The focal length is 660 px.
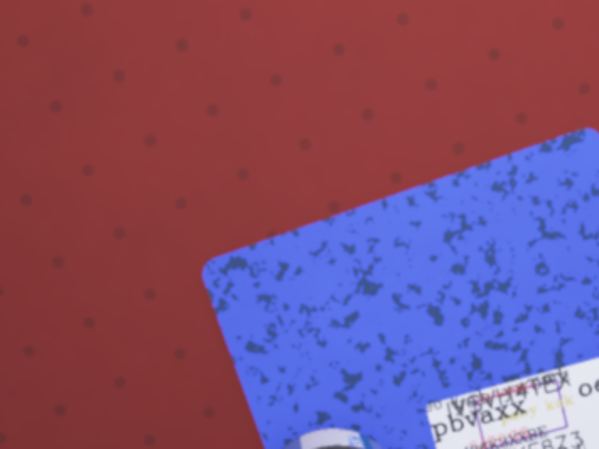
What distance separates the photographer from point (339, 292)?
1.238 feet

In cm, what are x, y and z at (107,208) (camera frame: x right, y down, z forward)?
(-10.9, -0.9, 36.9)

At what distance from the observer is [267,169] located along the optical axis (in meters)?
0.374

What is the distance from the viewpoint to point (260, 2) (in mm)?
370

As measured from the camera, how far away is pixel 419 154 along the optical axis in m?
0.378

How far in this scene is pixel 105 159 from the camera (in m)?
0.368

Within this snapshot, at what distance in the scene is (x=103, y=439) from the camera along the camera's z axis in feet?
1.227

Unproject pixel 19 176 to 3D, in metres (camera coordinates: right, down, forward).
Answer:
(-0.157, -0.027, 0.366)

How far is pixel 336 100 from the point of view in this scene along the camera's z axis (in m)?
0.375

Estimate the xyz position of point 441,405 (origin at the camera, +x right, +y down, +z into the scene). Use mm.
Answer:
(83, 107, 383)

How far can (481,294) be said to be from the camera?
38.2cm

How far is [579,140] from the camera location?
0.382 metres
